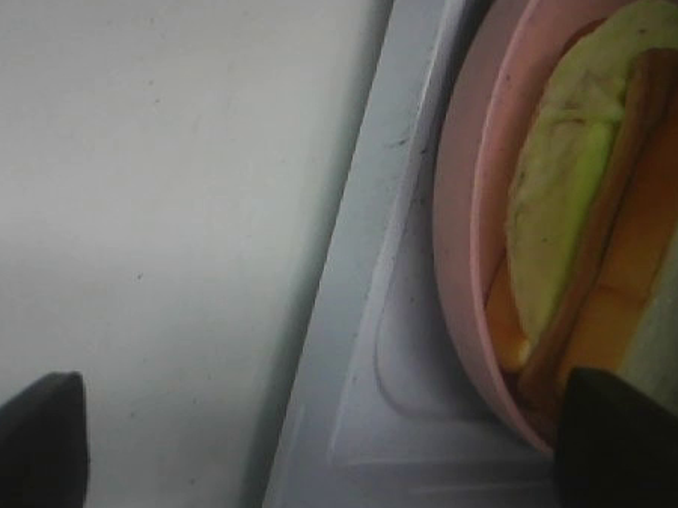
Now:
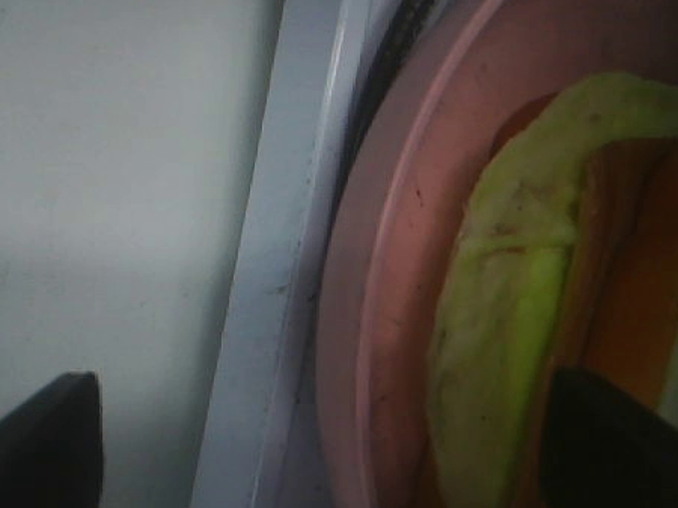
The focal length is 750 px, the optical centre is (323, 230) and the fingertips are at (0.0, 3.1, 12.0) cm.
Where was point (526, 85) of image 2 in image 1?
[591, 6]
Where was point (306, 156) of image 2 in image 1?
[428, 43]
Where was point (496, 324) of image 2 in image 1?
[560, 173]
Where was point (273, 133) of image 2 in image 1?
[398, 30]
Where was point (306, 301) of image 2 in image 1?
[419, 153]
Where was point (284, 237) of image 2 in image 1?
[405, 103]
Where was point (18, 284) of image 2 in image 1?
[205, 132]
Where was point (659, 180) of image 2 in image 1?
out of view
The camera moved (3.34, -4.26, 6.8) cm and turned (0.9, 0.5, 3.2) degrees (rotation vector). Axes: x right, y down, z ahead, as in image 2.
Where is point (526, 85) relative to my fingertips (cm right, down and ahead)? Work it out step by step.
Same point in image 1: (591, 6)
Lens distortion: small
Without the rotation = (591, 6) rotated by (-0.9, -0.5, -3.2) degrees = (570, 5)
Shift in y = 5 - 85 = -80 px
Pixels from centre = 5 - 230 = -225 px
Depth = (focal length * move down - pixels from centre * move ahead) / shift = (750 * (-4.26) - (-225) * 6.8) / (-80) = (-3195 - (-1530)) / (-80) = -1665 / (-80) = 20.8 cm
Right of the camera = (x - centre x) * depth / focal length = (526 - 323) * 20.8 / 750 = 5.6 cm
Down from the camera = (y - centre y) * depth / focal length = (85 - 230) * 20.8 / 750 = -4.0 cm
Offset = (right, down, depth) - fingertips = (5.6, -4.0, 20.8) - (0.0, 3.1, 12.0) = (5.6, -7.1, 8.8) cm
Would closing now pinch that exact spot? no
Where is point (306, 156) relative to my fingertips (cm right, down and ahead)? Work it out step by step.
Same point in image 1: (428, 43)
Lens distortion: small
Without the rotation = (428, 43) rotated by (-0.9, -0.5, -3.2) degrees = (411, 50)
Shift in y = 50 - 156 = -106 px
Pixels from centre = 50 - 230 = -180 px
Depth = (focal length * move down - pixels from centre * move ahead) / shift = (750 * (-4.26) - (-180) * 6.8) / (-106) = (-3195 - (-1224)) / (-106) = -1971 / (-106) = 18.6 cm
Right of the camera = (x - centre x) * depth / focal length = (306 - 323) * 18.6 / 750 = -0.4 cm
Down from the camera = (y - centre y) * depth / focal length = (156 - 230) * 18.6 / 750 = -1.8 cm
Offset = (right, down, depth) - fingertips = (-0.4, -1.8, 18.6) - (0.0, 3.1, 12.0) = (-0.4, -4.9, 6.6) cm
Would closing now pinch that exact spot? no
